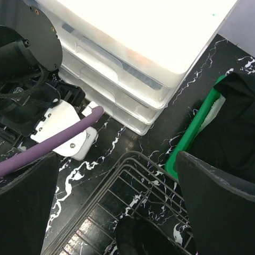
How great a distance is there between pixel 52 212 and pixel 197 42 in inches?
13.93

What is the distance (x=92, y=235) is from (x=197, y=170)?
32.3cm

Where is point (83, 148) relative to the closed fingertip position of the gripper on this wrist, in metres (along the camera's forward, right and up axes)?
(0.083, -0.042, -0.003)

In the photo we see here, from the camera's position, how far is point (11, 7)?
15.2 centimetres

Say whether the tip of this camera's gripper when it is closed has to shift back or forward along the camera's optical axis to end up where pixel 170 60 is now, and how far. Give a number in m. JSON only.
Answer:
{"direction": "forward", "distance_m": 0.080}

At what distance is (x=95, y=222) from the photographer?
14.64 inches

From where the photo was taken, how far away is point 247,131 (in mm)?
298

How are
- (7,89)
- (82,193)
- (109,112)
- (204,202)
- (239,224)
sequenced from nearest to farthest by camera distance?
1. (239,224)
2. (204,202)
3. (7,89)
4. (82,193)
5. (109,112)

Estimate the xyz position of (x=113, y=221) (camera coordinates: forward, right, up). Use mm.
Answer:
(377, -25, -173)

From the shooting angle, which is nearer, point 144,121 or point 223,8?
point 223,8

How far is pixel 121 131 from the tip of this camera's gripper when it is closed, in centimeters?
28.8

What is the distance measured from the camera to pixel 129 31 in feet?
0.793

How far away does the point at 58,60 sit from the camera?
0.196 m

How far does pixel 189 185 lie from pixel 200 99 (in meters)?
0.397

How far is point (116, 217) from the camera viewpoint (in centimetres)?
38.0

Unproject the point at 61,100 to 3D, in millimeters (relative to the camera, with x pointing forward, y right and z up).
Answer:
(262, -84, 35)

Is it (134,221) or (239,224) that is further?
(134,221)

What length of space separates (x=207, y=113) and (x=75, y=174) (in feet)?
0.946

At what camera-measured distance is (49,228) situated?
361 millimetres

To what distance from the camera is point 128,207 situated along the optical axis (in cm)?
38.8

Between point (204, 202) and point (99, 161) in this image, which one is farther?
point (99, 161)

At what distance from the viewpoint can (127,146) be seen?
42.7cm

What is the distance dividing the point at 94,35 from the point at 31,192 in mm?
209

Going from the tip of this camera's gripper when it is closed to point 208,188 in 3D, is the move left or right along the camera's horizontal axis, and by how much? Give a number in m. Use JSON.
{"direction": "right", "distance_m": 0.045}

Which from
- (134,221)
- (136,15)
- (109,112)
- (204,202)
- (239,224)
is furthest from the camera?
(109,112)

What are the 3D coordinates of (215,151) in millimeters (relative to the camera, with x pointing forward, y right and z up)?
(340, 142, -39)

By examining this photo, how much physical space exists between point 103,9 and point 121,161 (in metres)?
0.268
